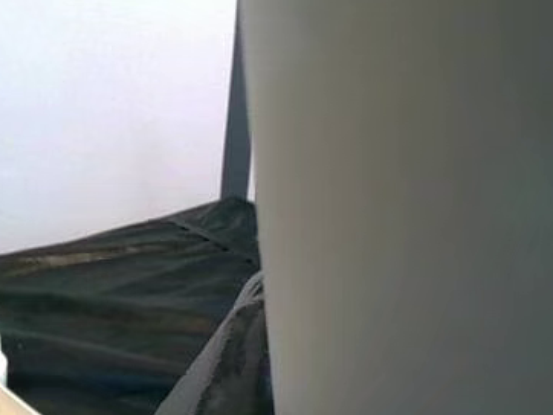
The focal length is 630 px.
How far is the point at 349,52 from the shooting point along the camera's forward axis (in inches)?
1.79

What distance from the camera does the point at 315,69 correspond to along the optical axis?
0.157 feet

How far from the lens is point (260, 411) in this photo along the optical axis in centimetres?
6.2

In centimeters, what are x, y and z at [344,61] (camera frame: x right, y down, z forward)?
(0.5, -1.1, 4.6)

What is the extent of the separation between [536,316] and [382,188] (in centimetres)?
1.6

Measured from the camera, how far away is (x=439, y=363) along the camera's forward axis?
0.168 ft

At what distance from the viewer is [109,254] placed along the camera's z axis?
0.785m

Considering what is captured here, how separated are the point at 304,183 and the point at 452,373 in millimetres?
21

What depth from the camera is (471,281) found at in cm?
4.7

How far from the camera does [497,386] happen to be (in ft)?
0.165

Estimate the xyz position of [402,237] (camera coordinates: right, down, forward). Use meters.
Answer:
(0.010, 0.002, 0.048)

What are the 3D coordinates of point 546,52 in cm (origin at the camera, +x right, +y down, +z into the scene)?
(1.8, -1.0, 4.0)

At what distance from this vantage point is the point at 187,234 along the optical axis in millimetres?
869

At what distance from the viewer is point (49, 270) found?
28.68 inches
